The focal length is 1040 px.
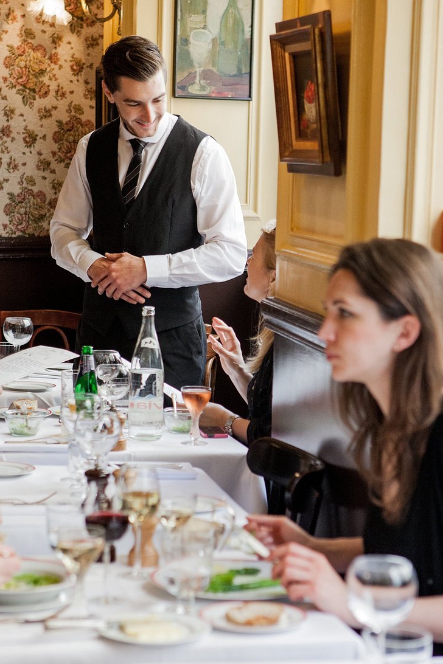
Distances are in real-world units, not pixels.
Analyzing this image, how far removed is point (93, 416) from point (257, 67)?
333cm

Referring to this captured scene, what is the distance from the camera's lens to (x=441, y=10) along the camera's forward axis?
7.10 ft

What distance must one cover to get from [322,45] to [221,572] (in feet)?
4.58

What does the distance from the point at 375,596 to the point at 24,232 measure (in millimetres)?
5209

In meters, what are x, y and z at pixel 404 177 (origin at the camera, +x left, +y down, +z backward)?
(-0.38, -0.32, -2.20)

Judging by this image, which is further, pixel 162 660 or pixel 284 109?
pixel 284 109

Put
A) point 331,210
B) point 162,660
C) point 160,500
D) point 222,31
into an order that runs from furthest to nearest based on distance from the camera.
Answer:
1. point 222,31
2. point 331,210
3. point 160,500
4. point 162,660

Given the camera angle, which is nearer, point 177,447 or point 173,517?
point 173,517

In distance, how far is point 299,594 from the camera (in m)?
1.44

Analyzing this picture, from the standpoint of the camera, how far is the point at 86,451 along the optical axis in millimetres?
2060

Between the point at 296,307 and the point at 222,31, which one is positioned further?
the point at 222,31

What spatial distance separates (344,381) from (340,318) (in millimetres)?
129

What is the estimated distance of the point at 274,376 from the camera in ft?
9.92

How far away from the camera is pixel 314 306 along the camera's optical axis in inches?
106

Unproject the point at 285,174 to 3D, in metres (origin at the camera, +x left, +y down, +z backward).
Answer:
(-0.18, -0.44, -2.94)

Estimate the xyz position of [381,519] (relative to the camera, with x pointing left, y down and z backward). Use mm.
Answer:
(-262, 306, -1689)

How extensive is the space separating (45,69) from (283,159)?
353cm

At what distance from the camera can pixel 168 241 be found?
3990 mm

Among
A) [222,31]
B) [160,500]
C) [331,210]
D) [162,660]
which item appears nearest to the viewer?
[162,660]

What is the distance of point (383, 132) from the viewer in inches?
86.2

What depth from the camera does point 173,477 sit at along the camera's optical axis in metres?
2.21

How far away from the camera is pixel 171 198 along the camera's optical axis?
13.1 ft

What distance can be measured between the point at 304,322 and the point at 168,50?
111 inches
